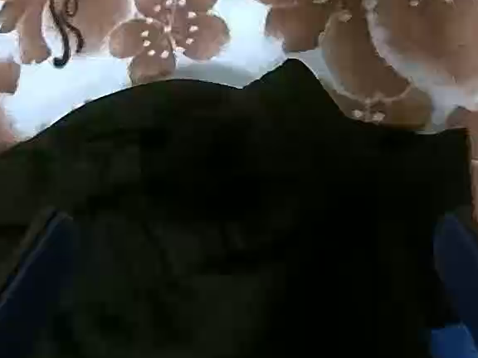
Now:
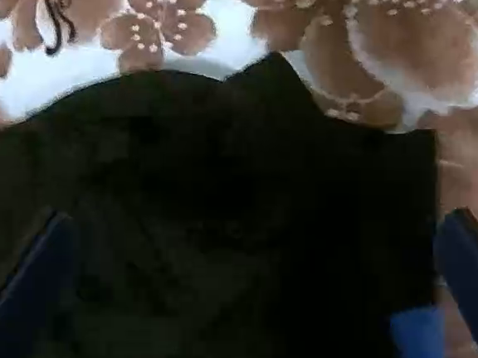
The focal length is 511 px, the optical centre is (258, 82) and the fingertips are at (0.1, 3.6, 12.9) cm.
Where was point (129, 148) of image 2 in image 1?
[140, 162]
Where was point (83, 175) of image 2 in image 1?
[95, 194]
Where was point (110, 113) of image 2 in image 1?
[122, 124]
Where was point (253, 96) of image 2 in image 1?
[259, 98]
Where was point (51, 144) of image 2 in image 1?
[61, 159]
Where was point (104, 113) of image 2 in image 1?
[115, 125]
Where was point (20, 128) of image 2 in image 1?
[29, 145]
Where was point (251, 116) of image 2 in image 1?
[260, 119]
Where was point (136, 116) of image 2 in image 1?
[148, 127]
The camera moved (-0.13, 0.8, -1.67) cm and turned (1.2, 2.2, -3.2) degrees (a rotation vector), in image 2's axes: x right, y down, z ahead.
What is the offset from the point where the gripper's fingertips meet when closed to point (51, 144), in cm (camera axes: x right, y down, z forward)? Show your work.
Match in image 1: (61, 159)
Lens distortion: large, but it has little effect on this depth
With the camera's turn undone = (61, 159) rotated by (-1.2, -2.2, 3.2) degrees = (33, 159)
Parallax in x = 33 - 51 = -18 px
Pixels from centre = 33 - 258 = -225 px
Depth = (focal length * move right - pixels from centre * move ahead) / parallax = (511 * (-0.13) - (-225) * (-1.67)) / (-18) = (-66.43 - 375.75) / (-18) = -442.18 / (-18) = 24.6 cm
Right of the camera: about -10.6 cm
Down from the camera: about 3.2 cm
Offset = (right, down, depth) - fingertips = (-10.6, 3.2, 24.6) - (0.1, 3.6, 12.9) = (-10.7, -0.4, 11.7) cm
Between the fingers? no
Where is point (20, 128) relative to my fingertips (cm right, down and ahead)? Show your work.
Match in image 1: (29, 145)
Lens distortion: large, but it has little effect on this depth
With the camera's turn undone = (29, 145) rotated by (-1.2, -2.2, 3.2) degrees = (1, 143)
Parallax in x = 1 - 20 = -19 px
Pixels from centre = 1 - 258 = -257 px
Depth = (focal length * move right - pixels from centre * move ahead) / parallax = (511 * (-0.13) - (-257) * (-1.67)) / (-19) = (-66.43 - 429.19) / (-19) = -495.62 / (-19) = 26.1 cm
Right of the camera: about -13.2 cm
Down from the camera: about 2.5 cm
Offset = (right, down, depth) - fingertips = (-13.2, 2.5, 26.1) - (0.1, 3.6, 12.9) = (-13.3, -1.1, 13.2) cm
Between the fingers? no
